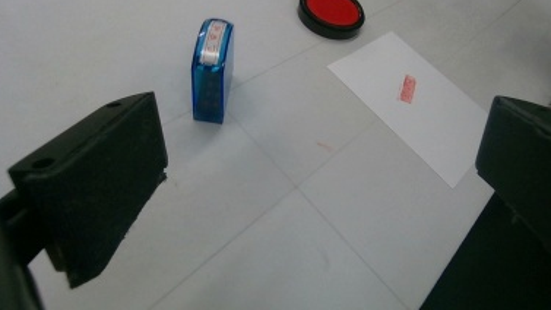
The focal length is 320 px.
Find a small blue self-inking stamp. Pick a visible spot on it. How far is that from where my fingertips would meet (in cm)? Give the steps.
Where the fingertips would meet: at (313, 120), depth ≈ 10.8 cm
Small blue self-inking stamp: at (211, 70), depth ≈ 18.7 cm
Ahead = object depth − fingertip depth = 18.7 − 10.8 = 7.9 cm
Right of the fingertips ≈ -5.7 cm
Down from the fingertips ≈ -3.3 cm
Total distance = √(ahead² + right² + down²) = √(7.9² + (-5.7)² + (-3.3)²) = 10.3 cm
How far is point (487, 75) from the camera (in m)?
0.344
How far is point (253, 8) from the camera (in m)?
0.308
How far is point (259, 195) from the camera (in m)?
0.209
